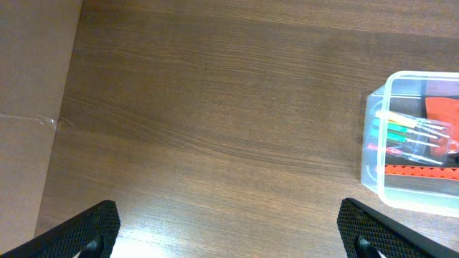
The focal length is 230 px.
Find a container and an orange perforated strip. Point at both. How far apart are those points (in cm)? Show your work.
Container: at (418, 190), depth ≈ 38.7 cm
Orange perforated strip: at (443, 173), depth ≈ 37.3 cm
Offset across the image ≈ 4.3 cm
Depth offset = 38.7 − 37.3 = 1.4 cm
Total distance = √(offset across the image² + depth offset²) = √(4.3² + 1.4²) = 4.5 cm
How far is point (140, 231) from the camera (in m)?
0.465
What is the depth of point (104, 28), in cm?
51.8
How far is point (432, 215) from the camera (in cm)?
38.1
